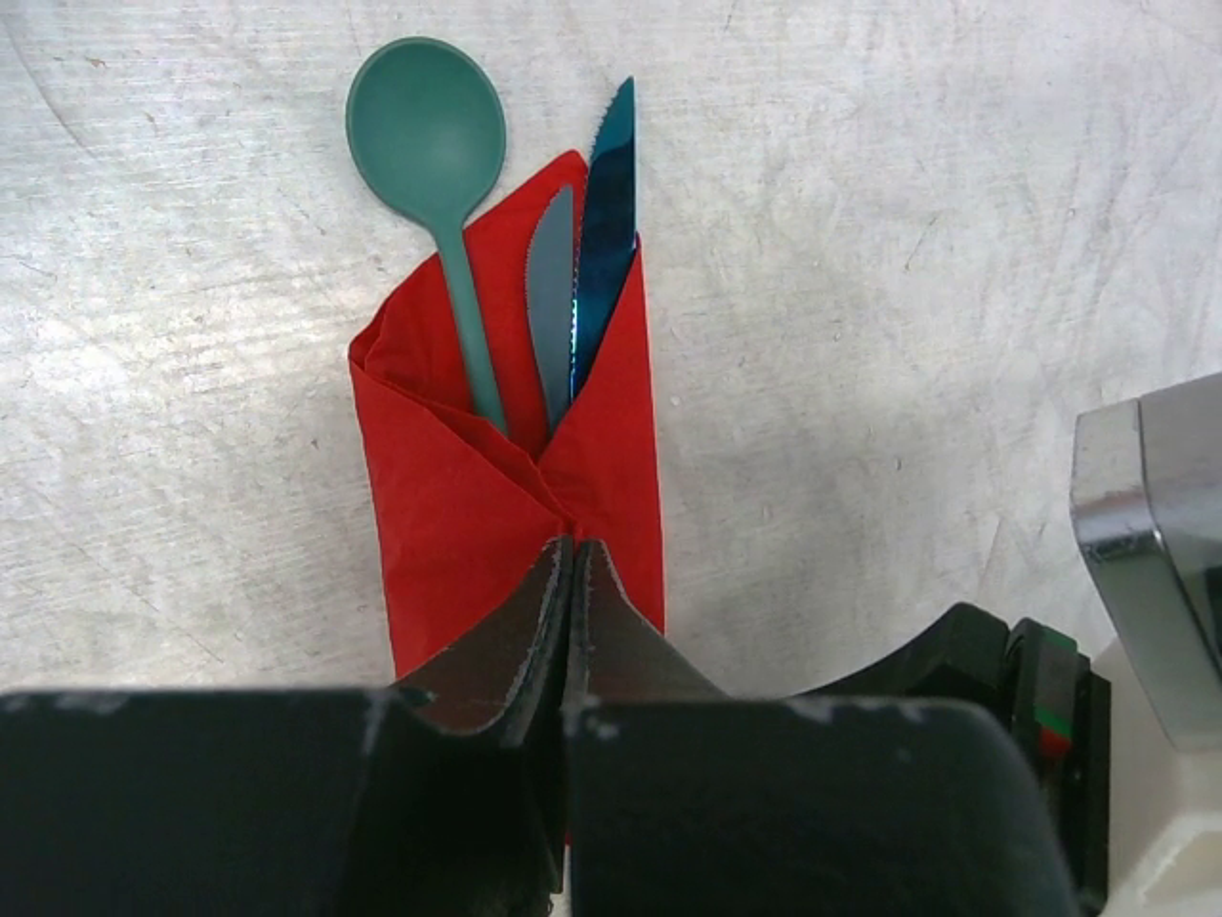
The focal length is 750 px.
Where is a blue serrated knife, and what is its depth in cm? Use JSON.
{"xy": [608, 218], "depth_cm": 22.3}
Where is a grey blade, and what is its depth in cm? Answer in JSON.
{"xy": [548, 262], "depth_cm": 21.8}
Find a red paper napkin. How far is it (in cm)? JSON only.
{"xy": [468, 501], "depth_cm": 17.8}
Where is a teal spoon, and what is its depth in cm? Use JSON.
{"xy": [426, 119], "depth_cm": 20.1}
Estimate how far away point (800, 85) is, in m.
0.240
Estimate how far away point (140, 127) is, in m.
0.190
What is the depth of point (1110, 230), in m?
0.283
